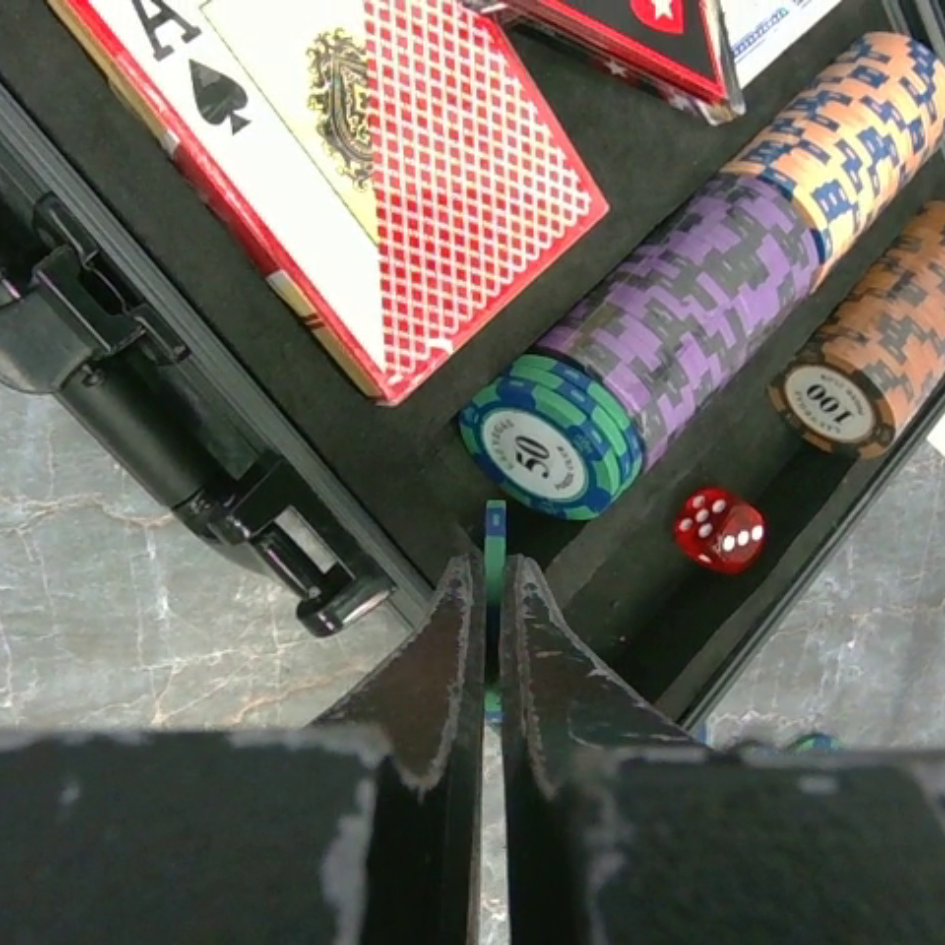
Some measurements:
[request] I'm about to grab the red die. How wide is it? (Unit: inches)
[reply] roughly 0.9 inches
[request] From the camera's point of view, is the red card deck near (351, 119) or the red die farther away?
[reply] the red die
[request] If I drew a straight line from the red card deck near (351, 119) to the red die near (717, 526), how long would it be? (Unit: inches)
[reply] roughly 5.4 inches
